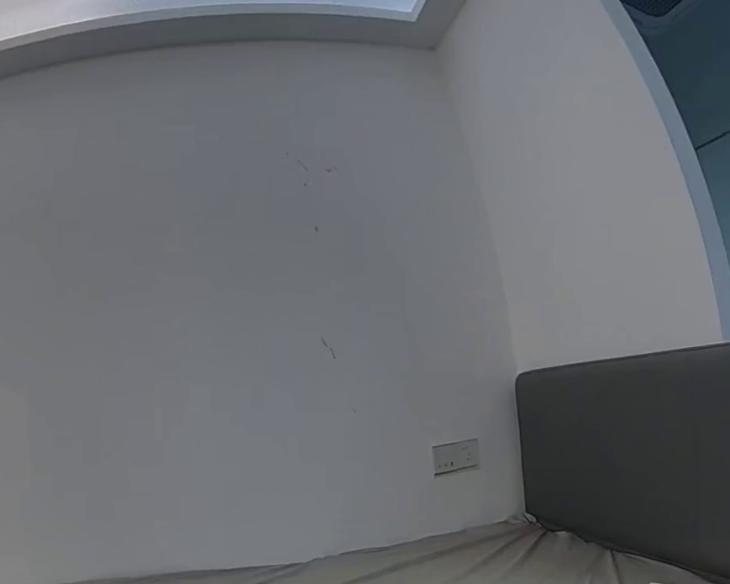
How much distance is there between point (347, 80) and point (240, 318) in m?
1.04

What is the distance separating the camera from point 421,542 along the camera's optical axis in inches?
54.01

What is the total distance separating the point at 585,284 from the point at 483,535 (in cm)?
83.0

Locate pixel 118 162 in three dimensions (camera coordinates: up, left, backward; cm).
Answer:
(47.2, 78.2, -143.2)

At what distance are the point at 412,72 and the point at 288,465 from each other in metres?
1.59

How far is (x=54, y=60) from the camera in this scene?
1.45 meters

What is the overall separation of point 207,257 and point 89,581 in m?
1.08

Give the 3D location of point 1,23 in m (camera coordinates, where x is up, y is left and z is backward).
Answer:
(1.173, 1.262, -1.335)

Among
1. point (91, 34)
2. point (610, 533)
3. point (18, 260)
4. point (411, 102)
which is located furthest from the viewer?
point (411, 102)

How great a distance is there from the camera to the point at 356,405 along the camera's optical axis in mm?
1464

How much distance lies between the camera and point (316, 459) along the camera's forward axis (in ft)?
4.53

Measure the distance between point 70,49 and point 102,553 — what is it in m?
1.78

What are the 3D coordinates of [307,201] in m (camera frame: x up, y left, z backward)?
(0.305, 0.182, -1.592)

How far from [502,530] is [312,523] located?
0.64 meters

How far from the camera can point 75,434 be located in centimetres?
116.8

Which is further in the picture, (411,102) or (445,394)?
(411,102)

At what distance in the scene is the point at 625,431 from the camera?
1.13m

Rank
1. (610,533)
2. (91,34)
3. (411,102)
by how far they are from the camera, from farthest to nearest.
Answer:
(411,102), (91,34), (610,533)

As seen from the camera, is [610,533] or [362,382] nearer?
[610,533]

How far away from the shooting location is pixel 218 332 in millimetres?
1387

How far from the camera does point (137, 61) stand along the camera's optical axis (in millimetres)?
1564

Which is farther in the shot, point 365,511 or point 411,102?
point 411,102

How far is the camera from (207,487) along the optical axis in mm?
1255
